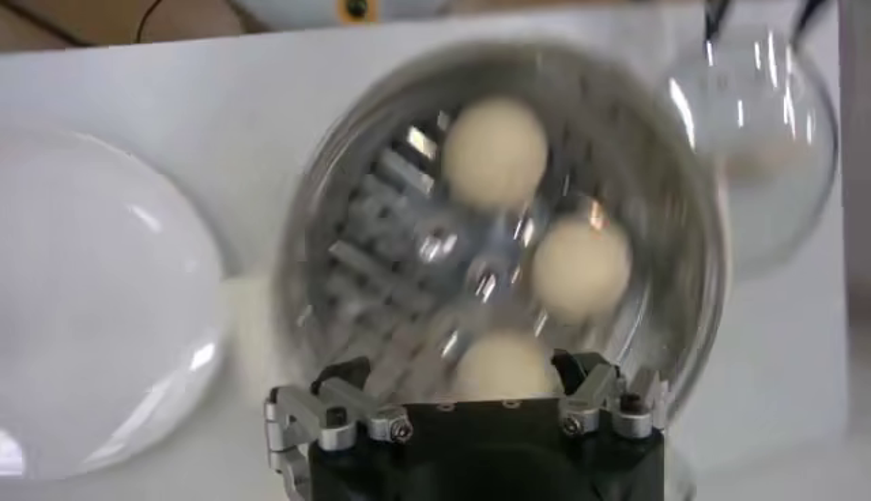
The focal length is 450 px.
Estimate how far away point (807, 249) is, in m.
0.581
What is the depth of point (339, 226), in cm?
32.2
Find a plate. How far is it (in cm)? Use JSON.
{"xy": [113, 313], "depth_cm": 42.8}
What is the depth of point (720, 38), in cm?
53.0
